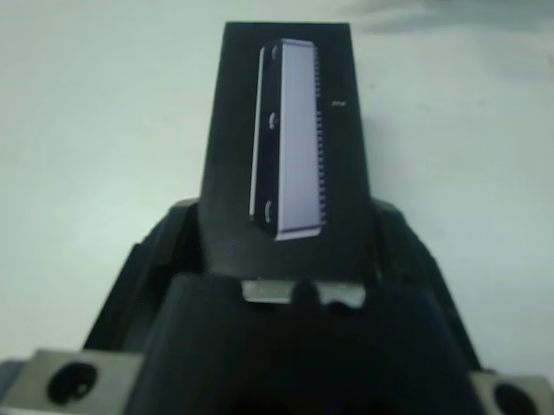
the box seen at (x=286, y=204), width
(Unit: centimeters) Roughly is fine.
roughly 5 centimeters
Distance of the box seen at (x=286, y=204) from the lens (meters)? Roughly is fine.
roughly 0.09 meters
